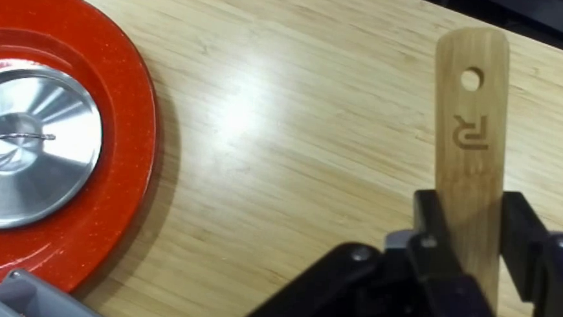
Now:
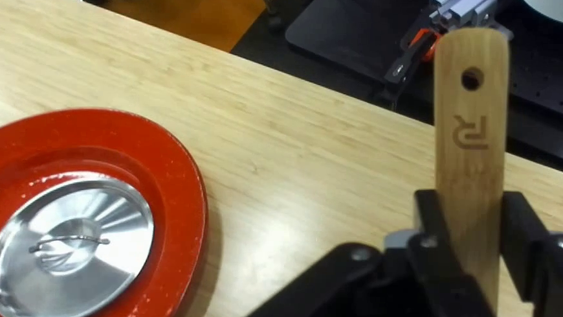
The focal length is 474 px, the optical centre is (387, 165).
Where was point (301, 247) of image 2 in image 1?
[264, 132]
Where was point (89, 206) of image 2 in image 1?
[23, 99]
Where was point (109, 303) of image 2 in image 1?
[69, 200]
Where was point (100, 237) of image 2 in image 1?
[43, 132]
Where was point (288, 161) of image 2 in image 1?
[240, 37]
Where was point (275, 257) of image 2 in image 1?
[237, 144]
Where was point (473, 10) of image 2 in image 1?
out of view
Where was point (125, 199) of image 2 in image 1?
[62, 89]
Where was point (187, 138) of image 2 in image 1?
[120, 14]
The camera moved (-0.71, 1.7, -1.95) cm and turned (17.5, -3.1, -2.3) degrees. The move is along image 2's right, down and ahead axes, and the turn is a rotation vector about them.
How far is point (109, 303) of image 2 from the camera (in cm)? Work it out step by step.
In image 1: (69, 200)
Lens distortion: small
Corrected for the turn = (69, 200) rotated by (-17.5, 3.1, 2.3) degrees = (81, 336)
Shift in y = 336 - 303 = 33 px
Pixels from centre = 336 - 165 = 171 px
Depth = (focal length * move down - pixels from centre * move ahead) / shift = (474 * 1.7 - 171 * (-1.95)) / 33 = (805.8 - (-333.45)) / 33 = 1139.25 / 33 = 34.5 cm
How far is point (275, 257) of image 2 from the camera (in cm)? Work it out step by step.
In image 1: (237, 144)
Lens distortion: small
Corrected for the turn = (237, 144) rotated by (-17.5, 3.1, 2.3) degrees = (259, 285)
Shift in y = 285 - 257 = 28 px
Pixels from centre = 285 - 165 = 120 px
Depth = (focal length * move down - pixels from centre * move ahead) / shift = (474 * 1.7 - 120 * (-1.95)) / 28 = (805.8 - (-234)) / 28 = 1039.8 / 28 = 37.1 cm
